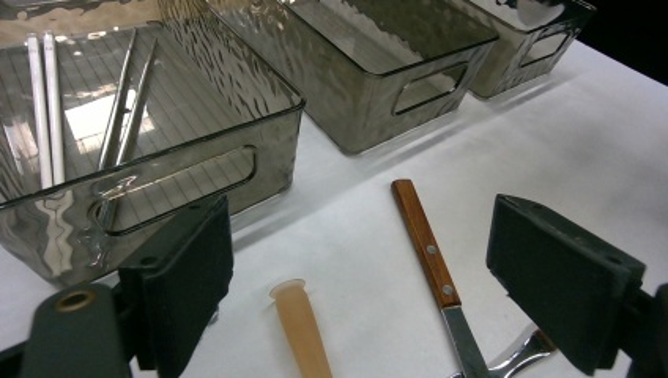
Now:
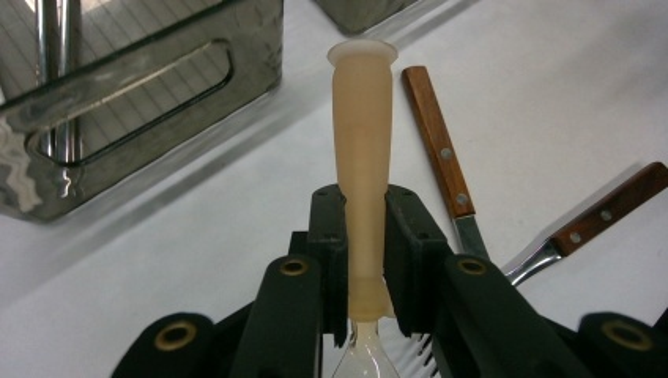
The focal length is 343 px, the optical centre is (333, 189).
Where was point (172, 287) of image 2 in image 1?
hidden
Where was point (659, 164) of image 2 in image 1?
hidden
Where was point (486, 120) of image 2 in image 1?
[465, 225]
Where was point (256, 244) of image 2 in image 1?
[256, 323]
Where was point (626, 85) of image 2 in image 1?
[583, 203]
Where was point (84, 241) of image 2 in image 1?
hidden
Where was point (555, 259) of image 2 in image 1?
[543, 353]
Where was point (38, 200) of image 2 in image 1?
[69, 267]
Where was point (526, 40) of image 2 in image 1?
[494, 164]
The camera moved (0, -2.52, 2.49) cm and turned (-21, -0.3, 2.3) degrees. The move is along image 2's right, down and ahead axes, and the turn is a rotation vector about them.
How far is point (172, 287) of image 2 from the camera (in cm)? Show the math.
Match in image 1: hidden, so can't triangulate
Estimated depth ~ 16.5 cm
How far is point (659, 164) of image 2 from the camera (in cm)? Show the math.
Match in image 1: hidden, so can't triangulate
Estimated depth ~ 21.2 cm
